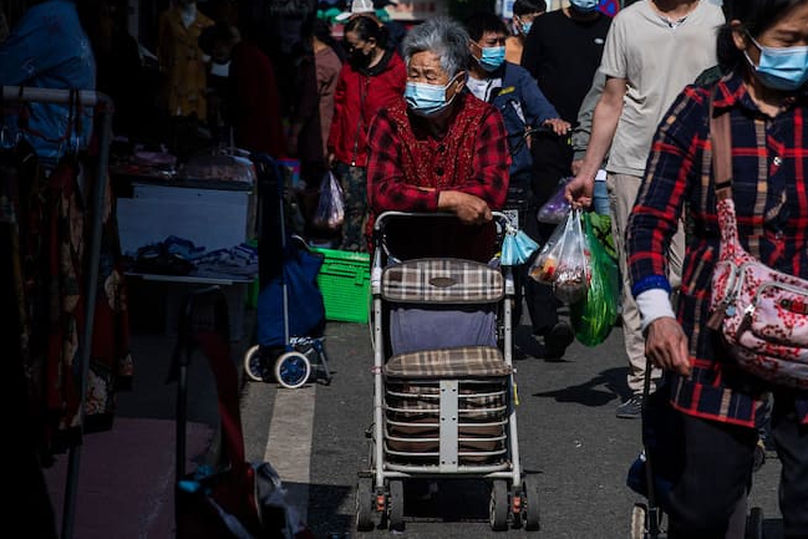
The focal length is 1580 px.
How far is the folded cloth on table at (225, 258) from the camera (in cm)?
920.3
